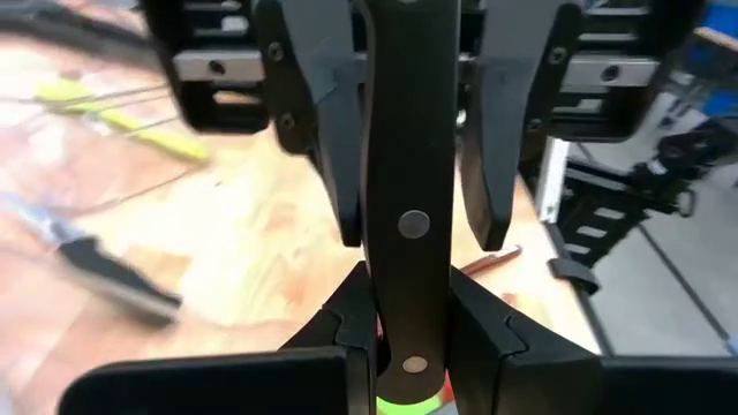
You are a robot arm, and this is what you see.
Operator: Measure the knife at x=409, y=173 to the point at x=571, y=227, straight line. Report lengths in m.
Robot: Looks like 0.62 meters.
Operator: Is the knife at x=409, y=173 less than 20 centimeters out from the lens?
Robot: Yes
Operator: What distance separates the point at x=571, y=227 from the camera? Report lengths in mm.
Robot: Approximately 601 millimeters.
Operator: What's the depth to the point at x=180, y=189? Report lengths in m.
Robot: Maybe 0.34 meters.
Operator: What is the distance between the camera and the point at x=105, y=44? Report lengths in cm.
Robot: The depth is 47 centimeters.
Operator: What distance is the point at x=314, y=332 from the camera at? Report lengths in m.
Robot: Maybe 0.07 meters.
